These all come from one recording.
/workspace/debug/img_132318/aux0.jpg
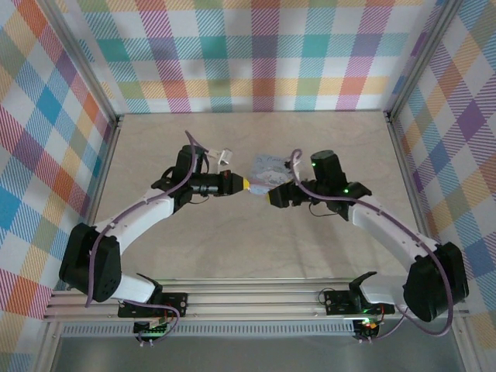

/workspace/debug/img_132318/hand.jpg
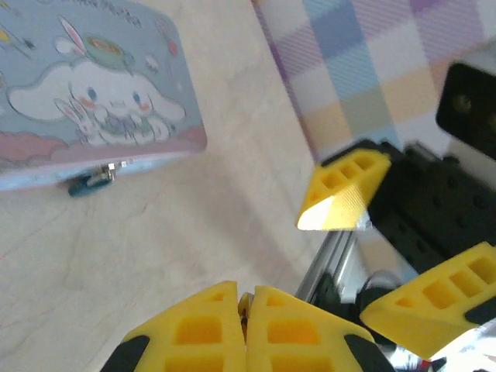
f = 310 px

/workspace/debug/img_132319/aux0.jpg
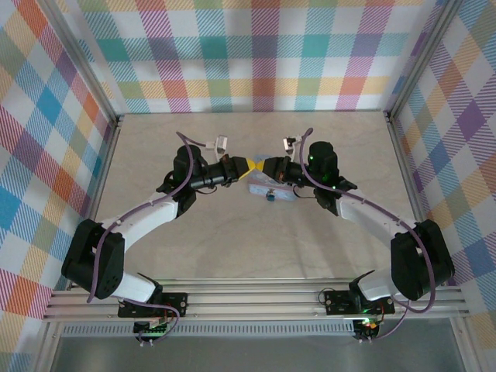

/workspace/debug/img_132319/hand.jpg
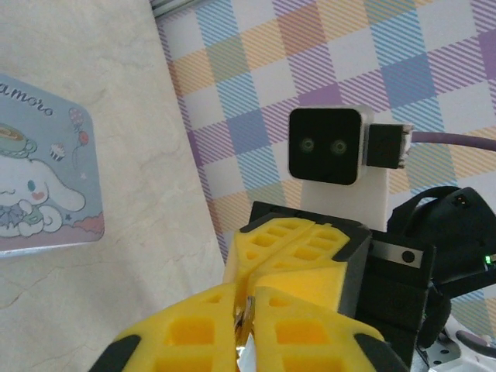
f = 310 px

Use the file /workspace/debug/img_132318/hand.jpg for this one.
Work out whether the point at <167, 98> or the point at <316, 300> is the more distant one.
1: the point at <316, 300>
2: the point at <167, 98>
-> 1
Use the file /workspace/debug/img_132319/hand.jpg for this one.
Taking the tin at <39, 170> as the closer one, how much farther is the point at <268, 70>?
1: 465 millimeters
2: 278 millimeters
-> 1
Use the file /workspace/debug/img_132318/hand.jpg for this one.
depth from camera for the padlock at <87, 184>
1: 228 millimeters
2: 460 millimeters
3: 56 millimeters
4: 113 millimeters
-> 1
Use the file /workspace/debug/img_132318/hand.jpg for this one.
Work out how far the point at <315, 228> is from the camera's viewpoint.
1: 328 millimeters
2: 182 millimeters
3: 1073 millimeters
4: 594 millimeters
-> 2
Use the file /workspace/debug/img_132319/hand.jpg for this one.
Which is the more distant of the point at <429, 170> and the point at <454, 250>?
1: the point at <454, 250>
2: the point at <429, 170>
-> 2
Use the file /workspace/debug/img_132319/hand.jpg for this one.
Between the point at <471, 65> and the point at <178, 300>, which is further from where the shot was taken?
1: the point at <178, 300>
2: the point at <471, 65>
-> 2
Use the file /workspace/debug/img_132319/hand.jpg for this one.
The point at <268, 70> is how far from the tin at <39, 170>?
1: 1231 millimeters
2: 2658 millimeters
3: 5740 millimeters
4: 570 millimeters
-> 4
